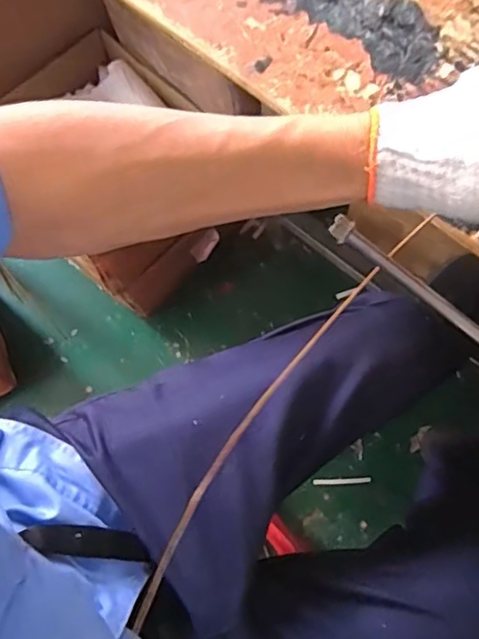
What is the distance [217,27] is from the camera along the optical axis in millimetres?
467

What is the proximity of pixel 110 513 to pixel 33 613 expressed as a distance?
0.462 feet

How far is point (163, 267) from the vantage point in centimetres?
112.9

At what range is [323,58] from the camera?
1.479 feet

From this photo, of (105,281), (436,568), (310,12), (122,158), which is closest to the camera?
(122,158)

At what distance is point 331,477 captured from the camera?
1.08m

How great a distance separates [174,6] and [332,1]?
0.13 metres

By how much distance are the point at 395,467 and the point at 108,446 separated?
2.412ft

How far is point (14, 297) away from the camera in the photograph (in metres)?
1.23

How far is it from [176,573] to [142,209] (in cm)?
30.5

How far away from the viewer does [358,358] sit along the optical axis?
498mm

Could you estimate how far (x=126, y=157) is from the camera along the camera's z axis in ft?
0.95

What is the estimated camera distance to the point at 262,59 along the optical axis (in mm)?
457

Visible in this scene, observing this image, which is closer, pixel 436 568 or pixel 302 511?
pixel 436 568

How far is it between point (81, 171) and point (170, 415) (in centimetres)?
27.3

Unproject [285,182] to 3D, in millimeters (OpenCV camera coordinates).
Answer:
(25, -72, 294)

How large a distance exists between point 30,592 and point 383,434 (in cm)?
85.5

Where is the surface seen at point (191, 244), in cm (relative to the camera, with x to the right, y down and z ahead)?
(-9.1, -14.9, 112.2)

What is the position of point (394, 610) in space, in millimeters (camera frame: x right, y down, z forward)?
(141, 262, 487)

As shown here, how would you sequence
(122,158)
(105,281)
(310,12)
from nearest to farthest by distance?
1. (122,158)
2. (310,12)
3. (105,281)

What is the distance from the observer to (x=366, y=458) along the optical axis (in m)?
1.09

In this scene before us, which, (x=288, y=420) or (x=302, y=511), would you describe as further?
(x=302, y=511)
